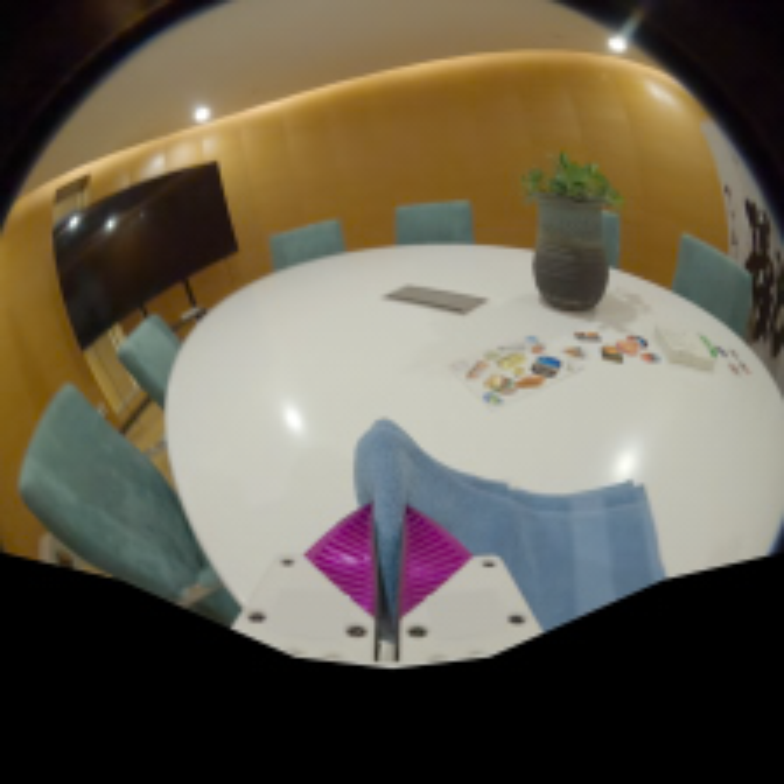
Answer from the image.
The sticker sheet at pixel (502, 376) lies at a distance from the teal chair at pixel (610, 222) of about 131.4 cm.
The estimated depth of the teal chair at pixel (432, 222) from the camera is 163.2 cm.
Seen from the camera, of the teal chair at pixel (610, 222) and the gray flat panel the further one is the teal chair.
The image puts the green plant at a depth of 42.0 cm.
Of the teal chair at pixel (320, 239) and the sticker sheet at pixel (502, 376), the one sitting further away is the teal chair.
